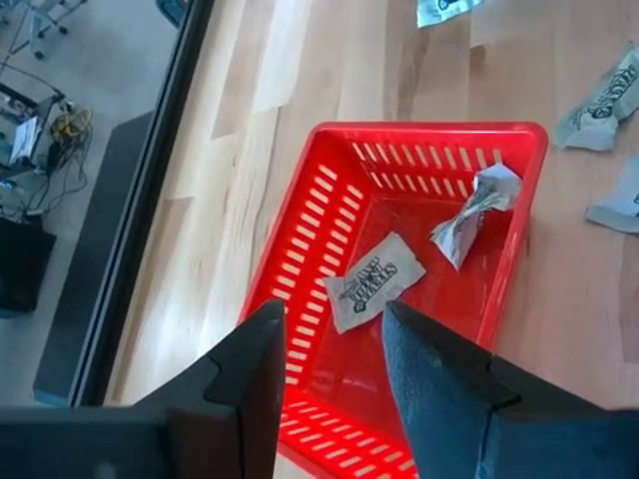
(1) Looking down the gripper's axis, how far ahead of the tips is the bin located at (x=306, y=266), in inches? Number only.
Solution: 5
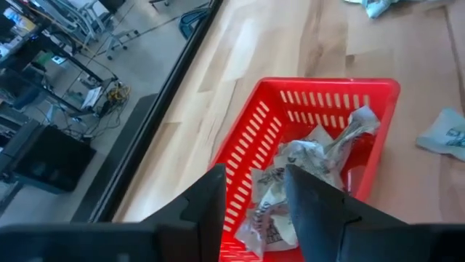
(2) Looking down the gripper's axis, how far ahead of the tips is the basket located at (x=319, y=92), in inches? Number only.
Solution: 4
